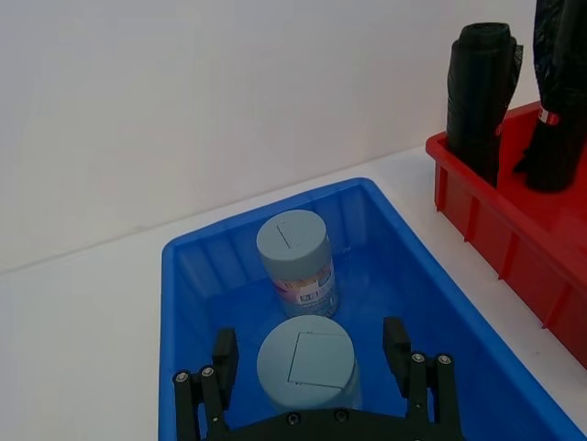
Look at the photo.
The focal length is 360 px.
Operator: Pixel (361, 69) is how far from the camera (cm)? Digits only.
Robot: 37.0
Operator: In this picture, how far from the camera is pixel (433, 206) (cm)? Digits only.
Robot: 36.1
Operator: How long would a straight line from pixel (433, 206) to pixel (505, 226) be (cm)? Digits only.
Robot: 10.9
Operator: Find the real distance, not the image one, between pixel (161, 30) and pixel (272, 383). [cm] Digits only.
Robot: 29.2
